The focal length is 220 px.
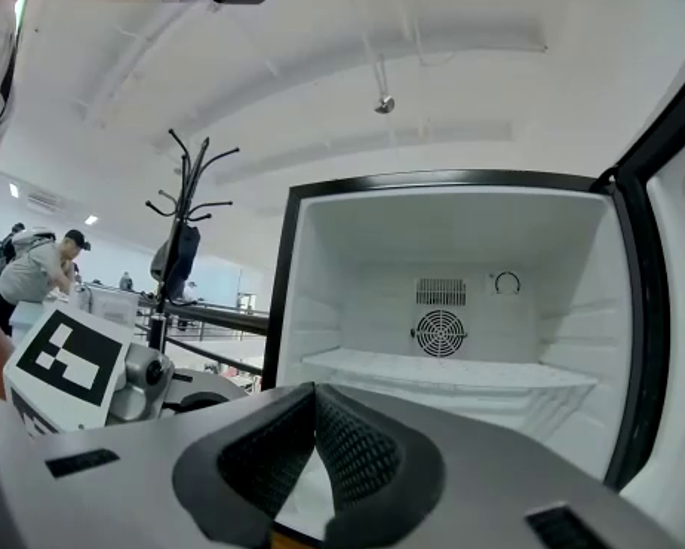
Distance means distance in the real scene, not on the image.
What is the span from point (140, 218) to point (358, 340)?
253.78 inches

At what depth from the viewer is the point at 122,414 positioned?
0.088 metres

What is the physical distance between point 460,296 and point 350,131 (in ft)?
11.973

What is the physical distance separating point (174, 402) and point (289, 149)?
4.309 m

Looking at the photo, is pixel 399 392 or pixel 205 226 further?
pixel 205 226

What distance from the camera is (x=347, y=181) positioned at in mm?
295

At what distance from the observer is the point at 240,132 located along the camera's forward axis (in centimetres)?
319.3

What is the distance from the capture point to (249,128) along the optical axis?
3111 millimetres

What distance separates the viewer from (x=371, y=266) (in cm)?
48.4

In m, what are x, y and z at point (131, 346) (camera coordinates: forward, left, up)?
(0.113, 0.147, -0.052)

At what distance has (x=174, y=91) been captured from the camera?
217.4 centimetres

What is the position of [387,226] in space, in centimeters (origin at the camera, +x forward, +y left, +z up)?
(33.5, -6.9, 7.2)

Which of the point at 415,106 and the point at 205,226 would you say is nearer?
the point at 415,106

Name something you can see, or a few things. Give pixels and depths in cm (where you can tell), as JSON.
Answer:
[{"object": "black coat stand", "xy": [192, 209]}, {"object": "bare white shelf", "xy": [460, 374]}, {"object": "round fan vent", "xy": [442, 333], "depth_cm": 41.9}, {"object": "small white fridge", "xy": [460, 290], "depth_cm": 42.3}, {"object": "person", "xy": [31, 269]}]

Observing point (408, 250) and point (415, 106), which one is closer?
point (408, 250)

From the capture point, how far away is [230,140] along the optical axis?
3326 millimetres

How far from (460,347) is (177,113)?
14.871ft

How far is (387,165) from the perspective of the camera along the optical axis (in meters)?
3.898
